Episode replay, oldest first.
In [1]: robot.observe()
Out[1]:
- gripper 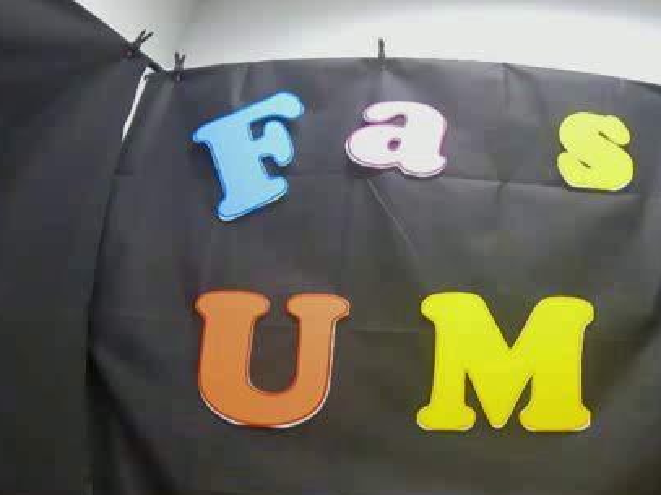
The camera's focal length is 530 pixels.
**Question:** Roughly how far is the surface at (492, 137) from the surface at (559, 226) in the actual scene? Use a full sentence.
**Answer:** The direct distance between the surface at (492, 137) and the surface at (559, 226) works out to 0.30 meters.

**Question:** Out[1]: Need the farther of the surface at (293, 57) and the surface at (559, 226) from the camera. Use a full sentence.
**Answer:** As for the surface at (293, 57) and the surface at (559, 226), the farther away is the surface at (293, 57).

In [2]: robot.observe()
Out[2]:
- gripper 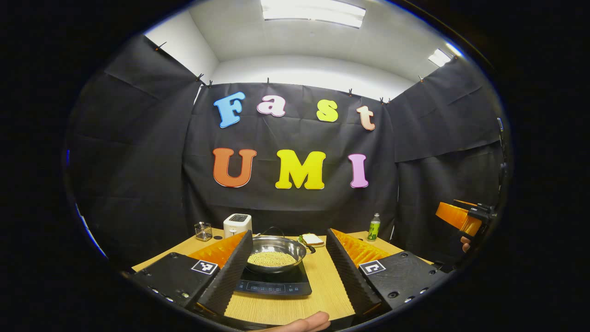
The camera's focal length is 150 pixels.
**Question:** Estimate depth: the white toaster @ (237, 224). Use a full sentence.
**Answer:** The camera sees the white toaster @ (237, 224) at a depth of 0.63 meters.

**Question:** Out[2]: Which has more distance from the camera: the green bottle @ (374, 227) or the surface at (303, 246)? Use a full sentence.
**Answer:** Of the surface at (303, 246) and the green bottle @ (374, 227), the one with the larger depth is the green bottle @ (374, 227).

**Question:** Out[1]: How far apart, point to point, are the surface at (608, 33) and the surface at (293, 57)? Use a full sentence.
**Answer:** The distance of the surface at (608, 33) from the surface at (293, 57) is about 1.06 meters.

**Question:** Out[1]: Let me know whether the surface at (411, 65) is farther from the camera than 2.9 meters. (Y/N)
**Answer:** N

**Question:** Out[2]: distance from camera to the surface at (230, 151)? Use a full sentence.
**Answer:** From the lens, the surface at (230, 151) is about 1.00 meters away.

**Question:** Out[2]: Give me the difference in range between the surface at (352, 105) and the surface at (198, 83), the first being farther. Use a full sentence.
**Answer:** The difference in camera distance, the surface at (352, 105) minus the surface at (198, 83), is 0.33 meters.

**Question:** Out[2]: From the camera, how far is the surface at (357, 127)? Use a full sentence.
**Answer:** The surface at (357, 127) lies at roughly 1.19 meters from the camera.

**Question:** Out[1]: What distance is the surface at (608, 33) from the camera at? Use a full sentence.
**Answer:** From the lens, the surface at (608, 33) is about 1.50 meters away.

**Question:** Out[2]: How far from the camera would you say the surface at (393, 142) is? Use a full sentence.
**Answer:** The z-distance from the camera to the surface at (393, 142) is 1.20 meters.

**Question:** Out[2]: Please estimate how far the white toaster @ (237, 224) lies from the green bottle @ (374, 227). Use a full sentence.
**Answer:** The distance of the white toaster @ (237, 224) from the green bottle @ (374, 227) is about 0.78 meters.

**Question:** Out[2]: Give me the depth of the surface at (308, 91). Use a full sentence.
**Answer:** The scene depth at the surface at (308, 91) is 1.17 meters.

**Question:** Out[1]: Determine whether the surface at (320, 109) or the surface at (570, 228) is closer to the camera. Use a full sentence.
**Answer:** Between the surface at (320, 109) and the surface at (570, 228), the one that comes first in depth is the surface at (570, 228).

